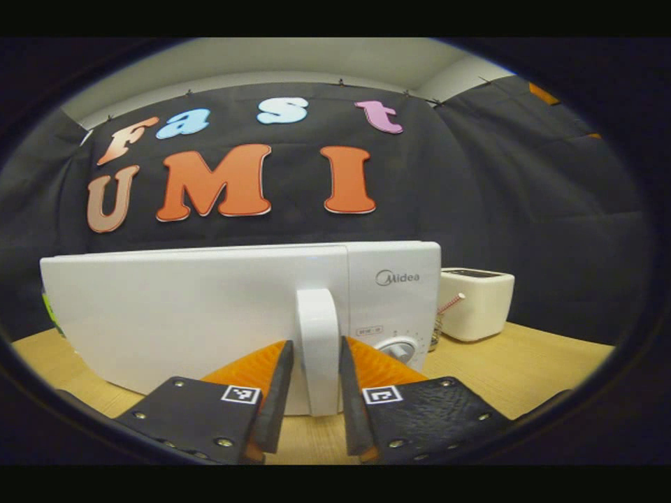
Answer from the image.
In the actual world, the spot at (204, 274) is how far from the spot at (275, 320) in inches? 2.1
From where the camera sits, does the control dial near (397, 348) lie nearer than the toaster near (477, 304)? Yes.
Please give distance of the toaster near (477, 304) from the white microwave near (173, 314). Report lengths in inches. 15.3
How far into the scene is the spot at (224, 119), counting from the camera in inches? 23.9
